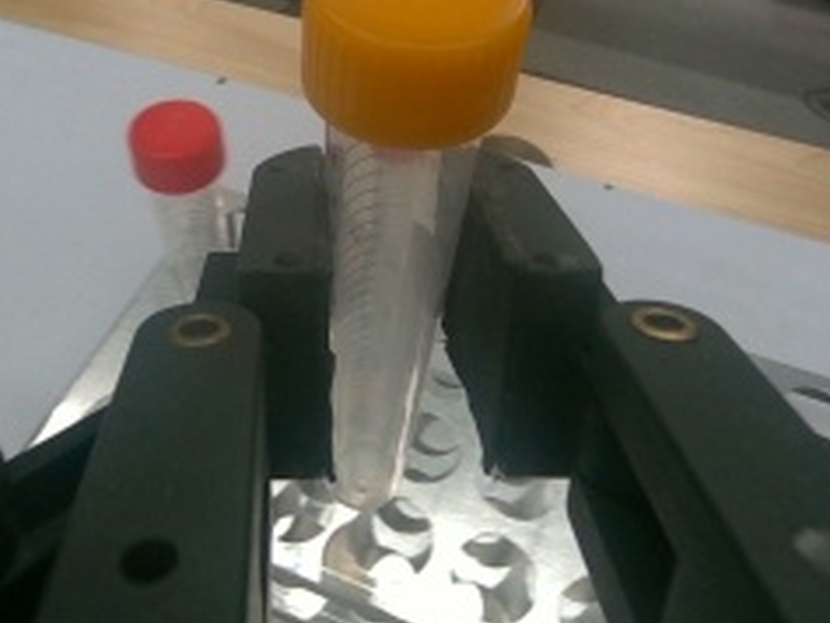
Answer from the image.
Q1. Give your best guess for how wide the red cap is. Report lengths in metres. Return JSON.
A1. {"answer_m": 0.020}

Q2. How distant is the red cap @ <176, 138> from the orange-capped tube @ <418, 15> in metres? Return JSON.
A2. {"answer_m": 0.115}

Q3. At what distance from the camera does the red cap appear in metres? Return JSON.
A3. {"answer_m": 0.167}

